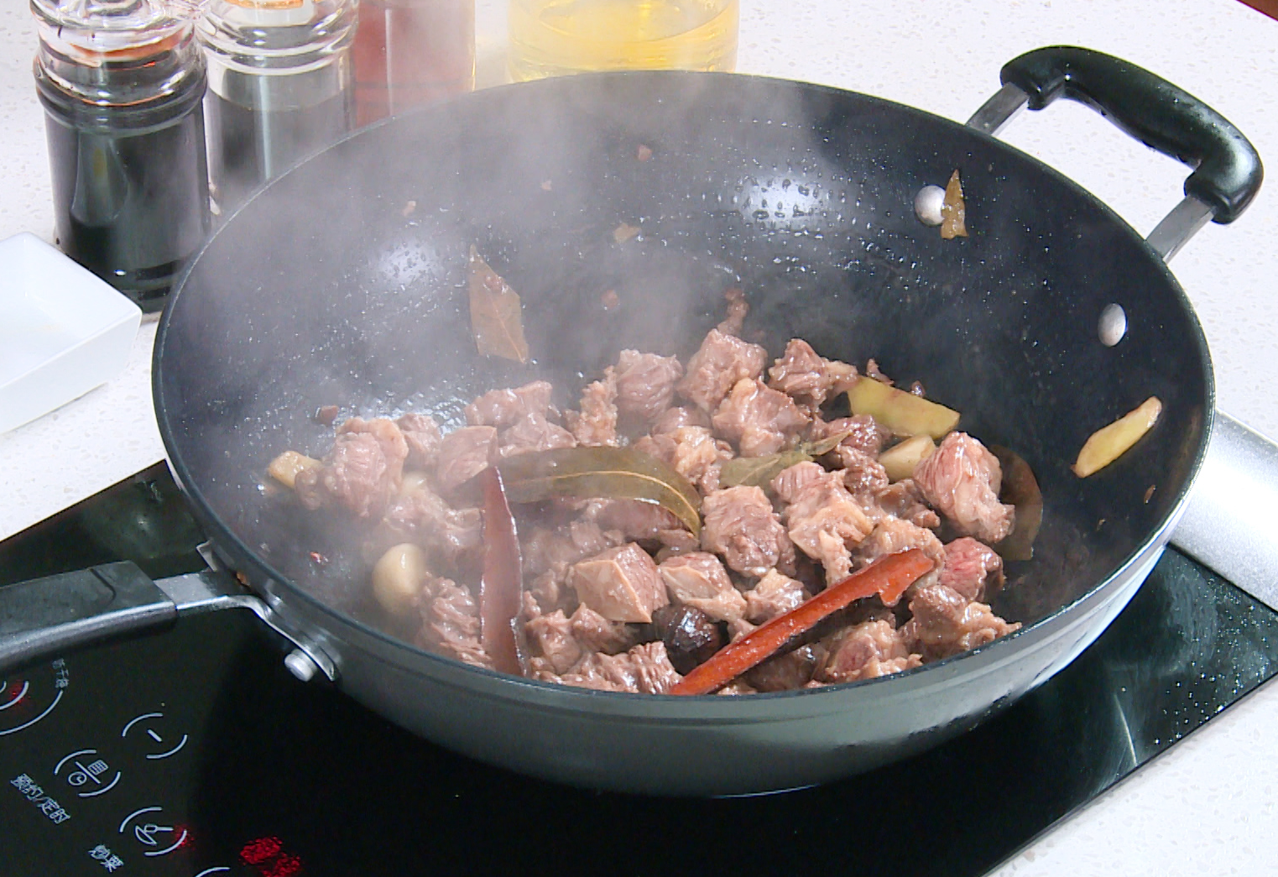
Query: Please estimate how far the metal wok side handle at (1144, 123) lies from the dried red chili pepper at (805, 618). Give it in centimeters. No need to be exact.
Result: About 22 centimeters, straight-line.
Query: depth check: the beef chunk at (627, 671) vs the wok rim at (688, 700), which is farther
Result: My answer is the beef chunk.
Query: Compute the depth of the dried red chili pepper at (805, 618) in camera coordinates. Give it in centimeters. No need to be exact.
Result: Looks like 59 centimeters.
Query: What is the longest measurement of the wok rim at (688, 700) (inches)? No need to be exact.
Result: 11 inches or so.
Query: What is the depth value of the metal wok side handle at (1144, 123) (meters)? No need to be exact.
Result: Close to 0.67 meters.
